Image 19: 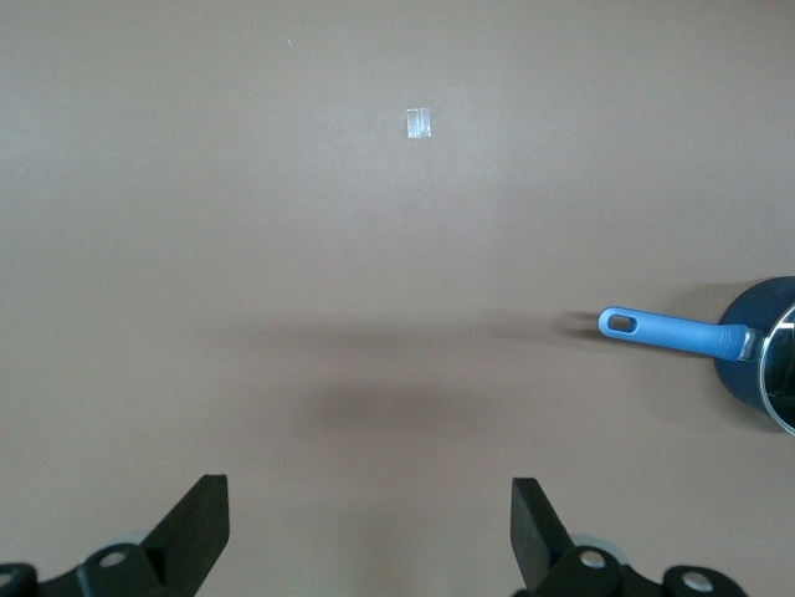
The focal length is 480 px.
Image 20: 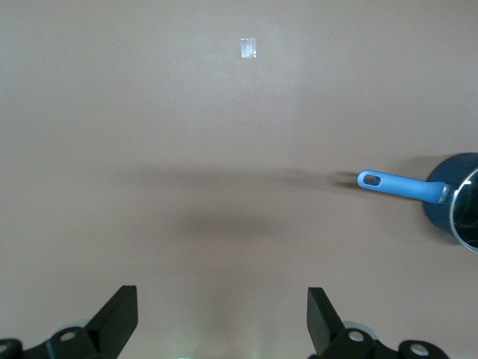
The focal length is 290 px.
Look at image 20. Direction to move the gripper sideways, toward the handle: right.
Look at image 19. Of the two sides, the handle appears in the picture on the right.
